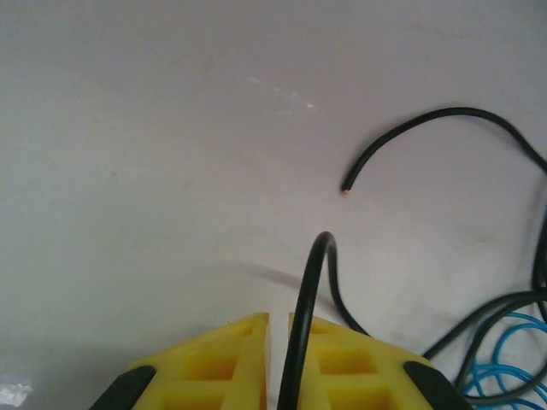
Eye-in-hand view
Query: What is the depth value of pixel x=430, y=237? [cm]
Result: 13 cm
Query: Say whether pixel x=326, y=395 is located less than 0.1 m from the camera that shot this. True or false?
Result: True
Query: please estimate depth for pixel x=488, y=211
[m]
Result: 0.15 m
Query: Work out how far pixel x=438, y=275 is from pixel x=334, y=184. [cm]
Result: 6 cm
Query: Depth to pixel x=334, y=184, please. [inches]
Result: 5 in
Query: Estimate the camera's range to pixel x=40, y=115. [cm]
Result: 9 cm
